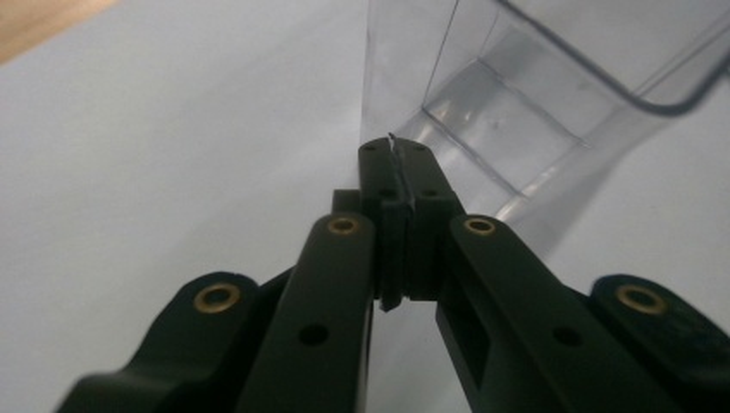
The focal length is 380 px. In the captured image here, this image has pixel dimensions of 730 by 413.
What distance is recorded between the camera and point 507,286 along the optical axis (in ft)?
0.210

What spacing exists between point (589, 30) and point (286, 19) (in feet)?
0.503

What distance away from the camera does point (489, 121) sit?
16.6cm

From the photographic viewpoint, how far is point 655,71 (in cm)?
18.2

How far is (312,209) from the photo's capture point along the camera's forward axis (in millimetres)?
149

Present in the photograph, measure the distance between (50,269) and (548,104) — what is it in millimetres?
214

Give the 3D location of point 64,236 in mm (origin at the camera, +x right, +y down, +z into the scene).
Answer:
(-113, 11, 140)

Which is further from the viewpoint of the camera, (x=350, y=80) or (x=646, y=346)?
(x=350, y=80)

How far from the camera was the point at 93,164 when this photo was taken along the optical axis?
0.150 m

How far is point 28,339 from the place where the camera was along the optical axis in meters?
0.127

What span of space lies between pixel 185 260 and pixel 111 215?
0.035m

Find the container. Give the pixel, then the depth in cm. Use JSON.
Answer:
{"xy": [517, 110], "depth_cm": 16.9}

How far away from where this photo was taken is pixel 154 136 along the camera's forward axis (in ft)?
0.512

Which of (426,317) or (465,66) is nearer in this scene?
(426,317)

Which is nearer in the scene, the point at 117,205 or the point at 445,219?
the point at 445,219

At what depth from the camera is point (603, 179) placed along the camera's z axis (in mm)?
160

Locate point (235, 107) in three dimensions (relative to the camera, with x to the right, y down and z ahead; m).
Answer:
(-0.057, -0.044, 0.163)

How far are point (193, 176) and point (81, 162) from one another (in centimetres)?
4.6
